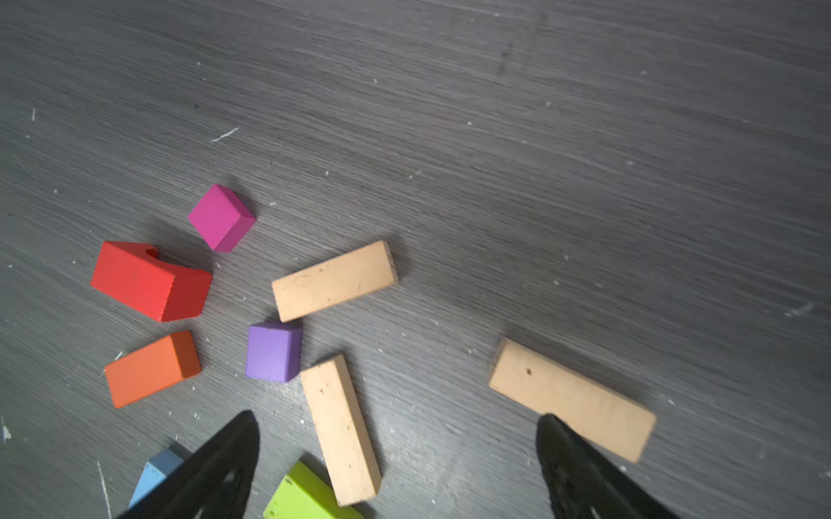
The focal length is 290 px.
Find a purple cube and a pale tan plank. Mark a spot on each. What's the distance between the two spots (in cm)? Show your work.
Purple cube: pixel (275, 339), depth ≈ 17.8 cm
Pale tan plank: pixel (359, 273), depth ≈ 17.0 cm
Offset across the image ≈ 6.5 cm
Depth offset = 17.8 - 17.0 = 0.8 cm
Total distance = √(offset across the image² + depth offset²) = √(6.5² + 0.8²) = 6.5 cm
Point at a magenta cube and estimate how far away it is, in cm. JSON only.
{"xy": [220, 217], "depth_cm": 18.7}
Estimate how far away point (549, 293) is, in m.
0.16
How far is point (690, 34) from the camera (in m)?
0.15
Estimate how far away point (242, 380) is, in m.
0.20
